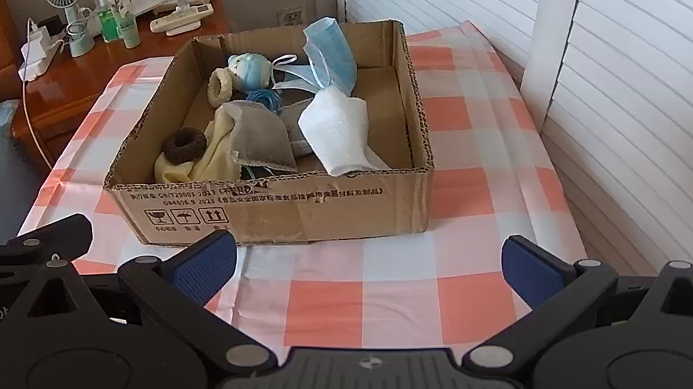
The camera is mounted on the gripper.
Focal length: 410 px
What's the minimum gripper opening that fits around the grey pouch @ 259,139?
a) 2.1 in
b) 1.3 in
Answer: a) 2.1 in
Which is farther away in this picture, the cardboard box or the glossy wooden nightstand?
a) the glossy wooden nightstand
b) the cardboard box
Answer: a) the glossy wooden nightstand
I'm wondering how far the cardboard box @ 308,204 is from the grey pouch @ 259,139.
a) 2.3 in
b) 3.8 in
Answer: b) 3.8 in
